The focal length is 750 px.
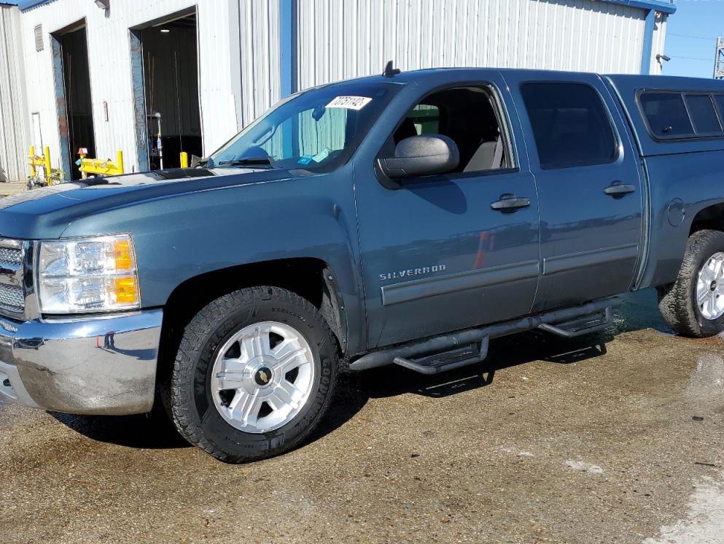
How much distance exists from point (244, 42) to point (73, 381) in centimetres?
910

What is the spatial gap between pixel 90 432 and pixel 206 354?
1138 mm

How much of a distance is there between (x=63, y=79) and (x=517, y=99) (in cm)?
1779

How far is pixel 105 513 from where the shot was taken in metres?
3.09

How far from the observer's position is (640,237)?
4841 millimetres

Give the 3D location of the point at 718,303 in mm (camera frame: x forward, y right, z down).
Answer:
(5690, 2703, 238)

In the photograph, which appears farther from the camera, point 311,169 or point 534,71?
point 534,71

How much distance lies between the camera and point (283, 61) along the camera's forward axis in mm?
11725

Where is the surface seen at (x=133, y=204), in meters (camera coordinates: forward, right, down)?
(3.18, -0.97, -0.29)

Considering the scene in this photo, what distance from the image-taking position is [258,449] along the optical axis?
3518 millimetres

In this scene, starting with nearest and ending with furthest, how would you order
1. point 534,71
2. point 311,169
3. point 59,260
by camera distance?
1. point 59,260
2. point 311,169
3. point 534,71

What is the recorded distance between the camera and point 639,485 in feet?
10.8

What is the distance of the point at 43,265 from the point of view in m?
3.14

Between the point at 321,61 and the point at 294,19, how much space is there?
33.4 inches

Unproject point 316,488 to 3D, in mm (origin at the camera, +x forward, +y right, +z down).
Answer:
(3297, -203, 952)

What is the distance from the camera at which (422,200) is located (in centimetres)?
384

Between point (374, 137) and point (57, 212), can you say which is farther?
point (374, 137)

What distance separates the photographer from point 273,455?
3.60 meters

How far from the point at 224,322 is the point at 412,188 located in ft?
3.88

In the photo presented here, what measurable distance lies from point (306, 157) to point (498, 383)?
6.24ft

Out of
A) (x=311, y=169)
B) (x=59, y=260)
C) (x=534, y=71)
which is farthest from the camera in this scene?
(x=534, y=71)

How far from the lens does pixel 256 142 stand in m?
4.53

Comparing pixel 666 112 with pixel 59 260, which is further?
pixel 666 112
